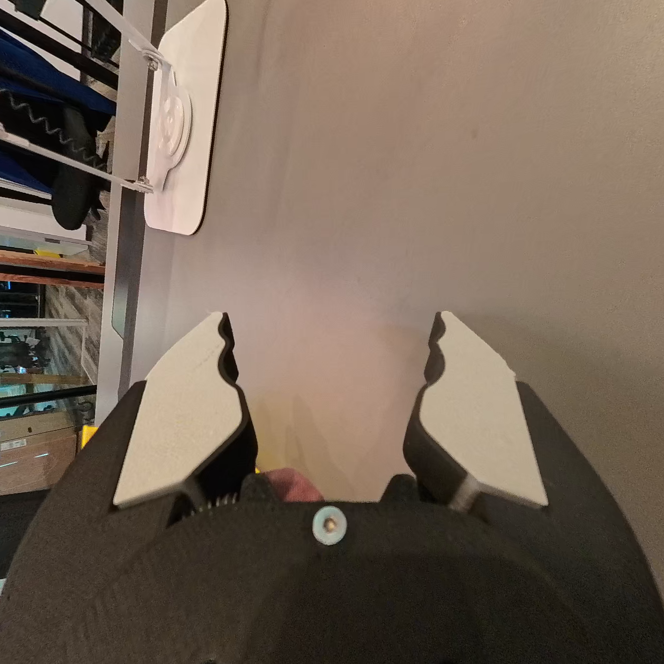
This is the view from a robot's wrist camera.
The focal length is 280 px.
Point (319, 515) or point (217, 371), which one's closer?

Point (319, 515).

What's the depth to point (77, 561)?

48 mm.

Camera-wise, point (582, 503) or point (379, 137), which is closer?

Point (582, 503).

Point (580, 20) is less than 67 mm from camera, true?

No.

